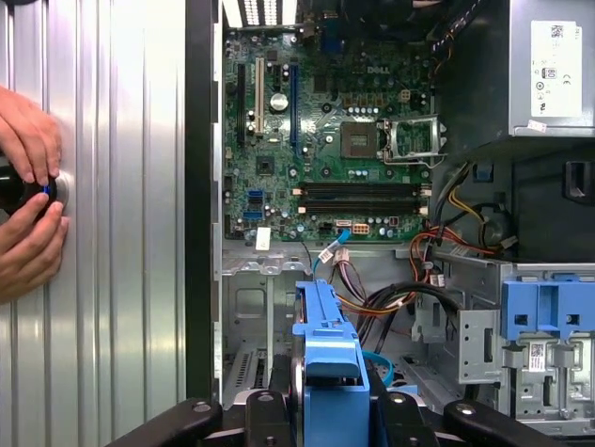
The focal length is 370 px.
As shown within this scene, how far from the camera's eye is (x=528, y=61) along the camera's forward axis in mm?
303

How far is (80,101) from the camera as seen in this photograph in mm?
440

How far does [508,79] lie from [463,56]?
0.301ft

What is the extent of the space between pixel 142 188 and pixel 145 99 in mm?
107

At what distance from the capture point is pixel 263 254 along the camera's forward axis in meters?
0.44

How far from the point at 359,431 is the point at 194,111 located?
0.793ft

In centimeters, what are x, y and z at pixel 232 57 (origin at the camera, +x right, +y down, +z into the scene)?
(-7.5, -19.1, 43.1)

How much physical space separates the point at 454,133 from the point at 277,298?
0.27 m

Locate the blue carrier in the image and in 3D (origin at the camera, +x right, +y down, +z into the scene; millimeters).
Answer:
[329,361], at (10, 42, 113)

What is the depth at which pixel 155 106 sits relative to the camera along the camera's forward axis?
1.458 feet

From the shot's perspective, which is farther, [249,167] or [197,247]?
[249,167]

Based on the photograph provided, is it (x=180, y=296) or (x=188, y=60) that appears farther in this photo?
(x=180, y=296)

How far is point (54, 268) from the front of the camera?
17.03 inches

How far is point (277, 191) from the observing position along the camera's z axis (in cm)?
43.4

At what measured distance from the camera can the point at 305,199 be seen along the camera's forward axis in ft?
1.42

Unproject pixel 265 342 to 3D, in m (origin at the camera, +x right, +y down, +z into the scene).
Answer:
(-0.039, 0.145, 0.453)

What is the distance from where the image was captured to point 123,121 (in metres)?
0.44

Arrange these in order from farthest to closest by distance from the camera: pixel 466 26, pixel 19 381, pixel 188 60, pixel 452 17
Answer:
1. pixel 19 381
2. pixel 452 17
3. pixel 466 26
4. pixel 188 60

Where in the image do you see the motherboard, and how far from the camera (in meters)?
(325, 139), 0.436 meters
